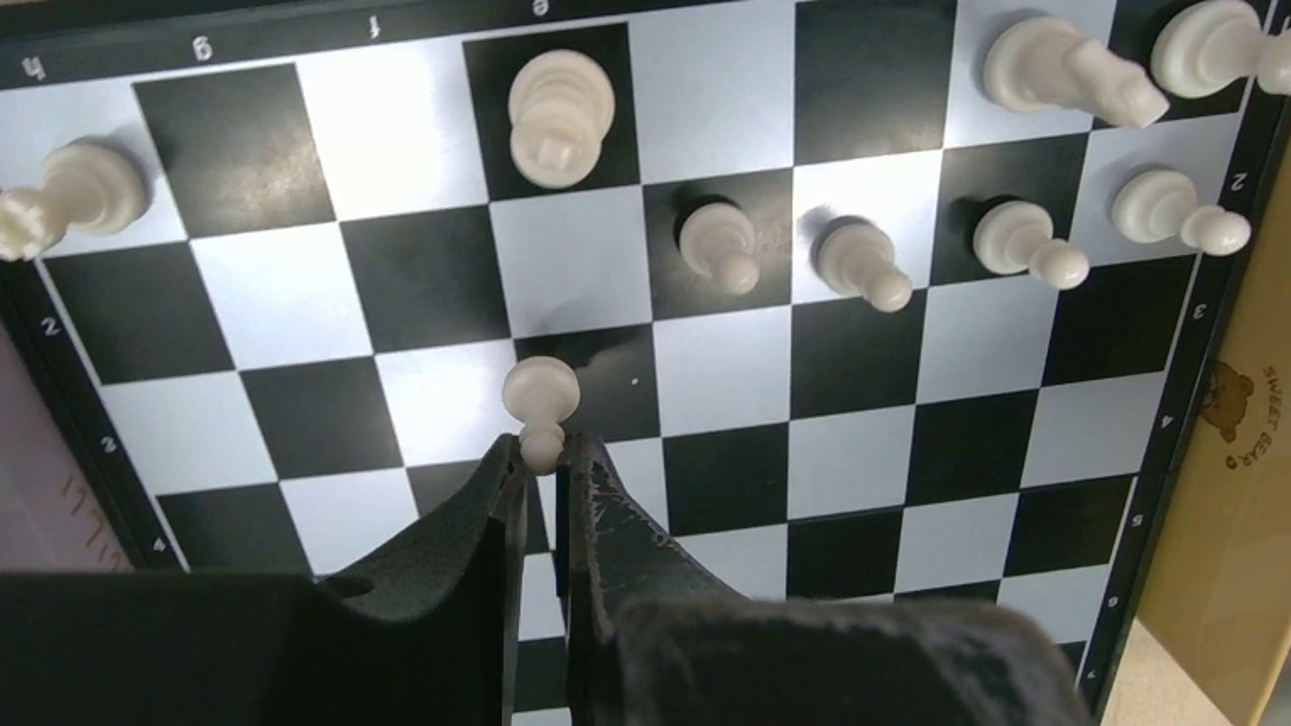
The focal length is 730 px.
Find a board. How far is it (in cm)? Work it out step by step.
Pixel: (272, 269)
Edge pixels: (6, 321), (1224, 310)
Size in pixels = √((1224 − 6)² + (321 − 310)²) = 1218 px
Physical size ≈ 27.8 cm
Depth = focal length × physical size / size in pixels = 730 × 27.8 / 1218 = 16.7 cm
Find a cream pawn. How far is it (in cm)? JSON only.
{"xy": [539, 392], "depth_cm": 14.5}
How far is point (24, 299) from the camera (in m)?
0.15
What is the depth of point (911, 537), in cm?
19.7
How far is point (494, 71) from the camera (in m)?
0.14
